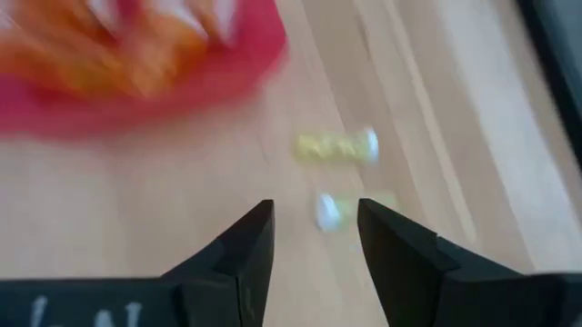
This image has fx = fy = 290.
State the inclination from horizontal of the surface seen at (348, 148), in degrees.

8

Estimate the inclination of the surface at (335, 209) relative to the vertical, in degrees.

90

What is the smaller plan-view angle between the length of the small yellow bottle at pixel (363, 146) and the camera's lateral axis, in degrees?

8

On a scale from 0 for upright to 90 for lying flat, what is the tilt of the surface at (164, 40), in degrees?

84

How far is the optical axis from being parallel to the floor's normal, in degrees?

15

